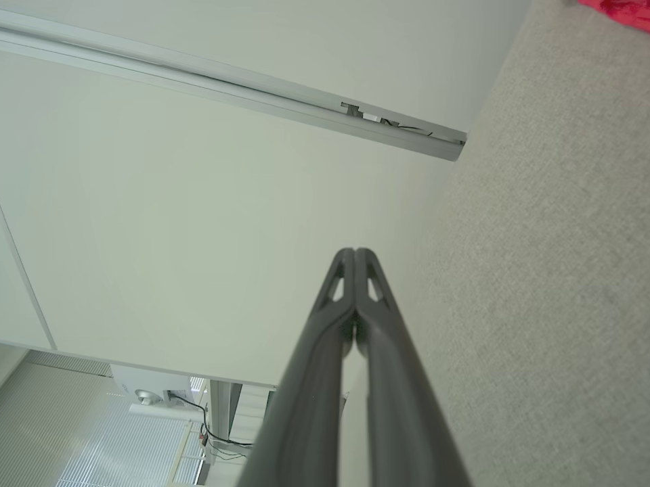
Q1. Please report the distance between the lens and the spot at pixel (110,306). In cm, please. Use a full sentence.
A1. The camera is separated from the spot at pixel (110,306) by 108 cm.

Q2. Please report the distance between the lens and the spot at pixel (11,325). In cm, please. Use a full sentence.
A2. The camera is separated from the spot at pixel (11,325) by 117 cm.

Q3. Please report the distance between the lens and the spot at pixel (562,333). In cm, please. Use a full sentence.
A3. The camera is separated from the spot at pixel (562,333) by 17 cm.

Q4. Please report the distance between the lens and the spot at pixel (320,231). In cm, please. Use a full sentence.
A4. The camera is separated from the spot at pixel (320,231) by 82 cm.

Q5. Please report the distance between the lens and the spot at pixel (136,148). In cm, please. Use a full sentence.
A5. The camera is separated from the spot at pixel (136,148) by 75 cm.

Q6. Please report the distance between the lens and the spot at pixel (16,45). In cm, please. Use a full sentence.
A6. The camera is separated from the spot at pixel (16,45) by 65 cm.

